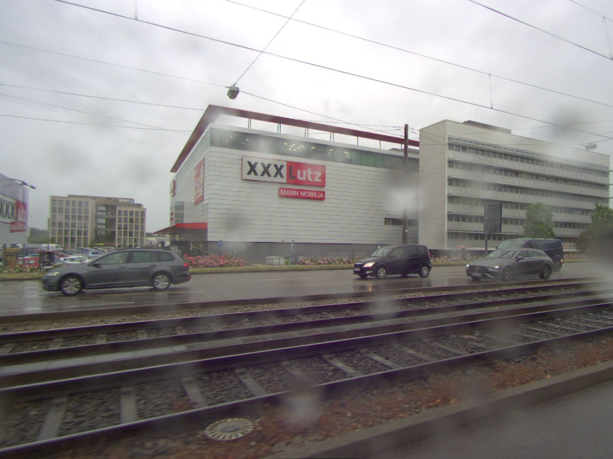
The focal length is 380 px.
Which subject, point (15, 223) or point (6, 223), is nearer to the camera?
point (6, 223)

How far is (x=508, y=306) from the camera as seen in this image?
891 cm

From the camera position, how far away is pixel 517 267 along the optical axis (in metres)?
16.6

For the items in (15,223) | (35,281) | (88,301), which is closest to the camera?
(88,301)

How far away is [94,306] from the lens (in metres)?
12.4

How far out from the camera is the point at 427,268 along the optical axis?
18.6m

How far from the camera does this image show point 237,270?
24.2m

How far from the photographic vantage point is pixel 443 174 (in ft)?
241

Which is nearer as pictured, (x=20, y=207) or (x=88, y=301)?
(x=88, y=301)

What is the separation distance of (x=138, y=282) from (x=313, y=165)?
68630mm

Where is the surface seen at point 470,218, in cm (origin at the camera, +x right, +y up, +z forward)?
(3386, 227, 7648)

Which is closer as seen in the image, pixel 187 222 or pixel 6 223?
pixel 6 223

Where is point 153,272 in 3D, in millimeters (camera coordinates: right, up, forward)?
(-5283, -1434, 13217)

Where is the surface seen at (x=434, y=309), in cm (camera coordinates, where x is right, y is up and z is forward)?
(309, -185, 896)

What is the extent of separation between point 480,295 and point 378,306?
4078 millimetres

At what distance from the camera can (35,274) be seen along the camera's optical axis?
19953mm

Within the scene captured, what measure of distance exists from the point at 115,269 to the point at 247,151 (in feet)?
209

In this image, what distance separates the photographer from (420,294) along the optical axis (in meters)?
11.8

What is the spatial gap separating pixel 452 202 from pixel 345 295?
69582mm

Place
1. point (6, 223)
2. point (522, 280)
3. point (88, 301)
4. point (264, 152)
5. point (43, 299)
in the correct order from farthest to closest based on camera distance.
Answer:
point (264, 152)
point (6, 223)
point (522, 280)
point (88, 301)
point (43, 299)

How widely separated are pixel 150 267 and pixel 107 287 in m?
1.42

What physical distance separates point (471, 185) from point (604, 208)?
28.8 metres

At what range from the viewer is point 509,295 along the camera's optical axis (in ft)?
38.4
